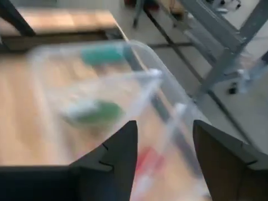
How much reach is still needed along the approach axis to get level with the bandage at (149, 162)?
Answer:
18.0 centimeters more.
